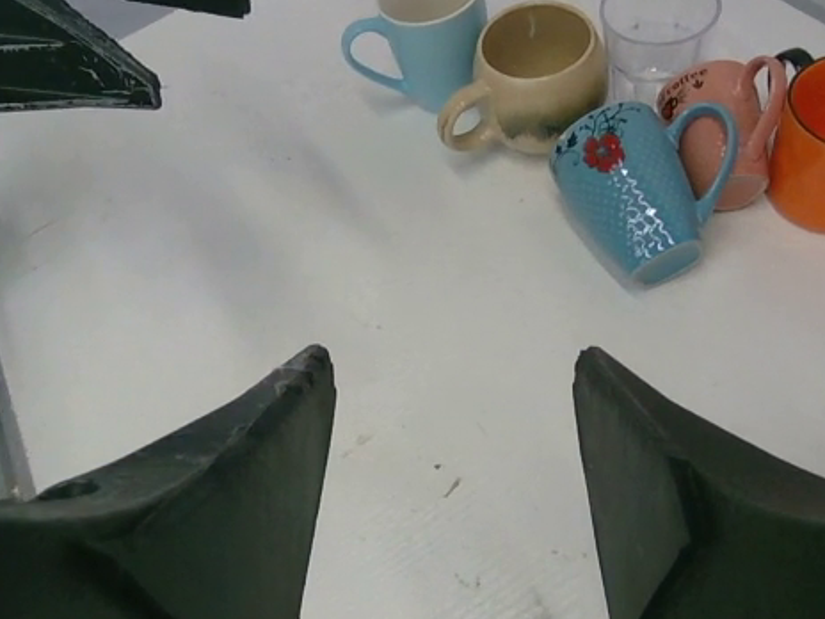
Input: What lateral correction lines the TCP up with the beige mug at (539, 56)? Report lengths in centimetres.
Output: right by 6.2cm
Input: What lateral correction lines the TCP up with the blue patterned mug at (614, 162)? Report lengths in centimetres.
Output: right by 9.7cm
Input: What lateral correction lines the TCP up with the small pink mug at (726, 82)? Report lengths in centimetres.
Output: right by 17.9cm
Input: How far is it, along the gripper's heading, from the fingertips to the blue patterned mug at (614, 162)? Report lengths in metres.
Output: approx. 0.251m
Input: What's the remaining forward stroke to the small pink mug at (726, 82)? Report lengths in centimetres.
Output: approx. 31.7cm
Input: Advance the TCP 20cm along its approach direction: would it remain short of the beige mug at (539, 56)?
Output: yes
